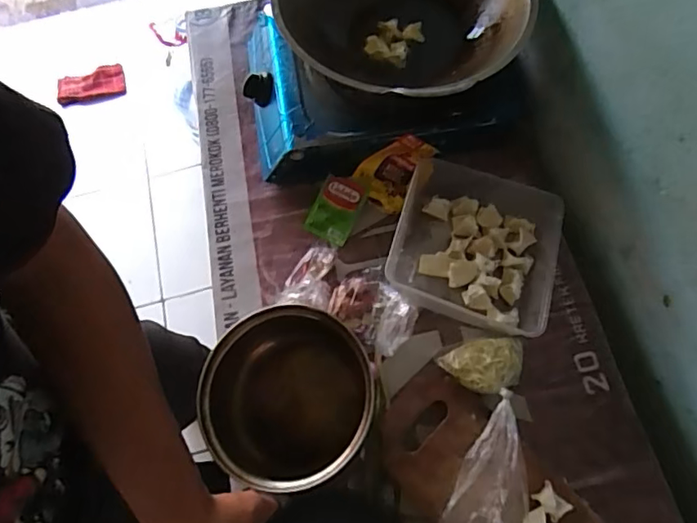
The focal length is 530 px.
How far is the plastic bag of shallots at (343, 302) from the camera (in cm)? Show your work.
Opposite edges: (292, 270), (413, 331)
Actual span ≈ 17.3 cm
Apparent span = √((413 - 292)² + (331 - 270)²) = 136 px
Distance = focal length × actual span / apparent span = 530 × 17.3 / 136 = 67.4 cm
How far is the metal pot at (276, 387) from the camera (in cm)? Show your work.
Opposite edges: (287, 304), (287, 494)
Actual span ≈ 22.4 cm
Apparent span = 494 - 304 = 190 px
Distance = focal length × actual span / apparent span = 530 × 22.4 / 190 = 62.5 cm
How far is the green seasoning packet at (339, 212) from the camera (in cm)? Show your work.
Opposite edges: (353, 178), (320, 240)
Actual span ≈ 10.0 cm
Apparent span = √((353 - 320)² + (240 - 178)²) = 70 px
Distance = focal length × actual span / apparent span = 530 × 10.0 / 70 = 75.7 cm
